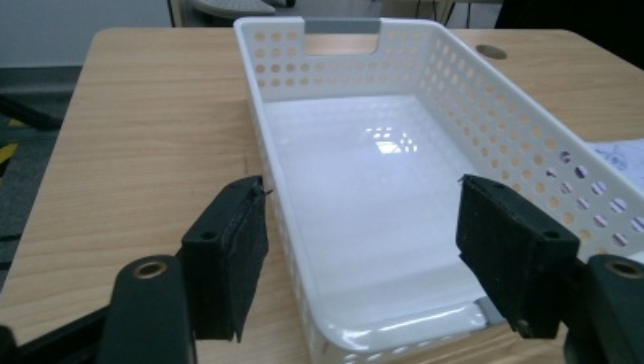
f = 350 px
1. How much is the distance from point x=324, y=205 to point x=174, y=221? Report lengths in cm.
approx. 11.0 cm
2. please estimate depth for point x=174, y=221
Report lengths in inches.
approx. 9.9 in
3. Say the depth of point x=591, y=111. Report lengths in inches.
approx. 17.1 in
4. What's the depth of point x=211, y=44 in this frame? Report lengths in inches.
approx. 17.6 in
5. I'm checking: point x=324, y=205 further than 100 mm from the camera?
yes
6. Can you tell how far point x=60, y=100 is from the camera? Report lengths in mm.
approx. 1202 mm
